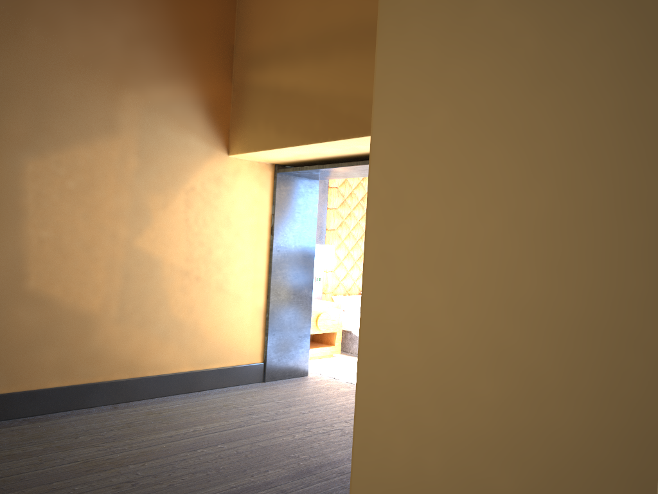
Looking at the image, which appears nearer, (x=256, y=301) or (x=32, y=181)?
(x=32, y=181)

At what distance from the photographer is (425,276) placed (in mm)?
742

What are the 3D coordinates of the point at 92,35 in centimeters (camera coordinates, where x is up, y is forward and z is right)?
(174, 444, -184)

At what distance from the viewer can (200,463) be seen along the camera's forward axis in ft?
11.7

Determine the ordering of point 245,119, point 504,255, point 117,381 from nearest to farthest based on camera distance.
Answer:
point 504,255
point 117,381
point 245,119

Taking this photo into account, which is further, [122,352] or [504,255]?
[122,352]

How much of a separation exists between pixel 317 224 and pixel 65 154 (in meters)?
3.89

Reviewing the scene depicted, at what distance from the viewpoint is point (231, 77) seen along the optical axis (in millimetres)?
5326

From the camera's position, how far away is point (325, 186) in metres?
7.81

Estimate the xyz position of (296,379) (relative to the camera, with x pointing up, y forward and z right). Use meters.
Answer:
(-1.26, 5.95, -0.34)

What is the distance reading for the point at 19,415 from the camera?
420cm

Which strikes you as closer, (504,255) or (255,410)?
(504,255)

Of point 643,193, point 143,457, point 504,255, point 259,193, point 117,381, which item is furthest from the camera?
point 259,193

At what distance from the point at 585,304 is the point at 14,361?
4465mm

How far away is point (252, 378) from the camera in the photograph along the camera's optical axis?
223 inches

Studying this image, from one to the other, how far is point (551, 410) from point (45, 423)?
14.2 feet

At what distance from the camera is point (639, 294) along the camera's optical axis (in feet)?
1.83

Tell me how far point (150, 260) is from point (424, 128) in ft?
14.6

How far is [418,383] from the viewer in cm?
74

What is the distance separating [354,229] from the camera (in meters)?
8.21

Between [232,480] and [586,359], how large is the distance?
10.1ft

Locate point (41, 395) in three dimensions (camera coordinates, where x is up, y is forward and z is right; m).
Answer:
(-1.03, 4.30, -2.17)

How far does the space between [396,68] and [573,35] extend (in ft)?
0.81
